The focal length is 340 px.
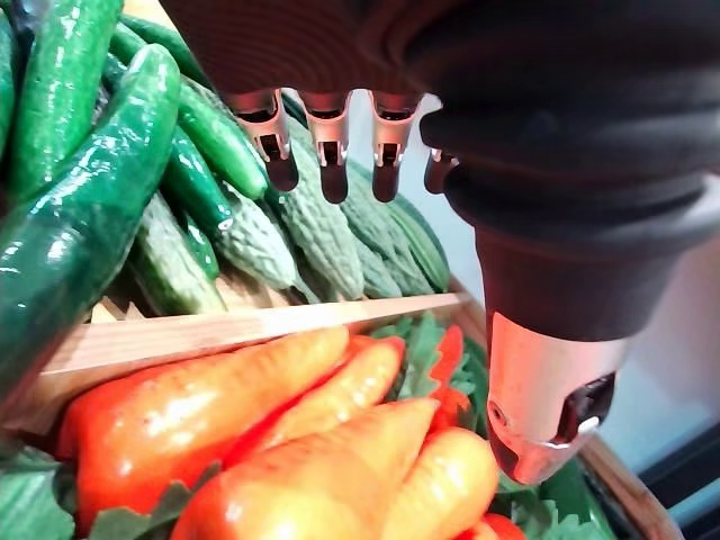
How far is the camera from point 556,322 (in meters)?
0.074

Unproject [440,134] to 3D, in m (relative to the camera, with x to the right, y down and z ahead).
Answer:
(0.013, -0.027, 0.064)

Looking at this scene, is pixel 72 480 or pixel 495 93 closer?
pixel 495 93

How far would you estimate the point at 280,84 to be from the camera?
8.4cm

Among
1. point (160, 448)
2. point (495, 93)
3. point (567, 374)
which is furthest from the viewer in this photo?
point (160, 448)

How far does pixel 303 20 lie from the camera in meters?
0.064

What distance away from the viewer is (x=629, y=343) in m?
0.078

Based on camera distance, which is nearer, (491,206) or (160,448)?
(491,206)

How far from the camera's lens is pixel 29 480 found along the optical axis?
94 mm

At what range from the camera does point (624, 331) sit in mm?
74

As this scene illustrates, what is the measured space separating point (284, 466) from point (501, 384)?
0.066 metres

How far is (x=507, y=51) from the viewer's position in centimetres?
4.7

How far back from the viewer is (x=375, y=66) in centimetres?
7.3

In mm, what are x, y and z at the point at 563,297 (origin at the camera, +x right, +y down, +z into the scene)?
(40, 4, 70)

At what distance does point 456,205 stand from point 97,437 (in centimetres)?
12.2

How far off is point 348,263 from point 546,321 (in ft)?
0.737

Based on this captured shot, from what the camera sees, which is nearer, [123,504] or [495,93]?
[495,93]

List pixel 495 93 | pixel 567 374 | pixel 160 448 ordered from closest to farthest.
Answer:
pixel 495 93, pixel 567 374, pixel 160 448

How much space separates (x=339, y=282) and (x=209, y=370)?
157mm

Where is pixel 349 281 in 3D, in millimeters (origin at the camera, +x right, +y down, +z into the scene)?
(-17, 1, 288)

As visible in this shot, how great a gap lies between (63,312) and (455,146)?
0.401 feet

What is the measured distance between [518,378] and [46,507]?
0.136 metres

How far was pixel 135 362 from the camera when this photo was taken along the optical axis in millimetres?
122
